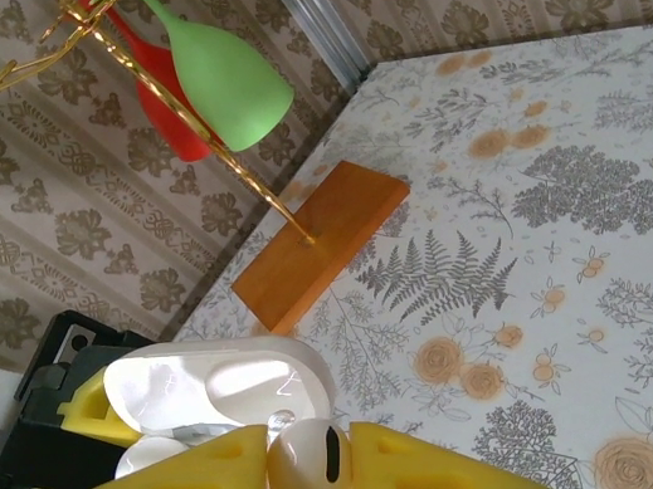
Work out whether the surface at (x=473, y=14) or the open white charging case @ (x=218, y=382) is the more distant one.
The surface at (x=473, y=14) is more distant.
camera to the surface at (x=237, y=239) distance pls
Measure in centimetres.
It's roughly 76.0 centimetres from the lens.
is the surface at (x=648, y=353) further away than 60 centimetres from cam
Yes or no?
No.
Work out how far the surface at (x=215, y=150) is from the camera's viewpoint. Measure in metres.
It's 0.487 metres away.
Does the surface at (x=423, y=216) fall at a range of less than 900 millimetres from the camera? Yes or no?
Yes.
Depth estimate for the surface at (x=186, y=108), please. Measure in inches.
17.6 inches or so.
